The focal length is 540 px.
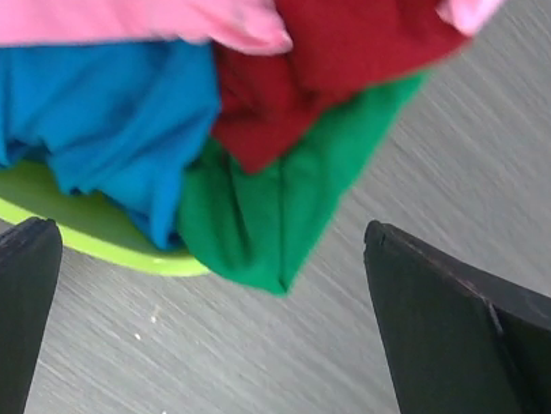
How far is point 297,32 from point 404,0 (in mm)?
63

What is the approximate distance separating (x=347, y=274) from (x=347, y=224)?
0.03 meters

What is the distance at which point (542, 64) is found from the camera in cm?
37.1

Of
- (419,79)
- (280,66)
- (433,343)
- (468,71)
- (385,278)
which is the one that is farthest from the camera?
(468,71)

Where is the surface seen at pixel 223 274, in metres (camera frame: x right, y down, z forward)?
(-0.023, 0.029, 0.236)

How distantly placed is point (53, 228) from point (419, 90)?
0.891ft

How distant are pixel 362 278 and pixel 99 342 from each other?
0.567 ft

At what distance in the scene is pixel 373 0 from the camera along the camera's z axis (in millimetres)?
224

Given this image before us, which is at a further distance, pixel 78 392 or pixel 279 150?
pixel 78 392

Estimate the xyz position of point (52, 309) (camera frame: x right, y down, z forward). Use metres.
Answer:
(-0.134, 0.062, 0.313)

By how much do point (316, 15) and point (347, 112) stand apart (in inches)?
1.97

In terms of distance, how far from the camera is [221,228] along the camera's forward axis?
0.24 m

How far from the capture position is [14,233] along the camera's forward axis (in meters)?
0.12

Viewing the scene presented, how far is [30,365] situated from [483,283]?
10.3 centimetres

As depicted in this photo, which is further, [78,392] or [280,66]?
[78,392]

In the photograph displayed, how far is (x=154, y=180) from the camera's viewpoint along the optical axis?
0.754ft

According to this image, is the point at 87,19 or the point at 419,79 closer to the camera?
the point at 87,19

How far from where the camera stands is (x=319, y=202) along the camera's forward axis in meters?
0.24

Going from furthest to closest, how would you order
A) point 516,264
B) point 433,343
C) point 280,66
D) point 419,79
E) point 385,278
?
point 516,264
point 419,79
point 280,66
point 385,278
point 433,343

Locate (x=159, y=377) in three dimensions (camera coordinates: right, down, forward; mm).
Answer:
(-73, 107, 338)

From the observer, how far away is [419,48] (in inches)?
9.11

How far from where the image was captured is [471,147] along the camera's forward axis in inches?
14.49

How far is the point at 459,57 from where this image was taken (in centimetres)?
35.4
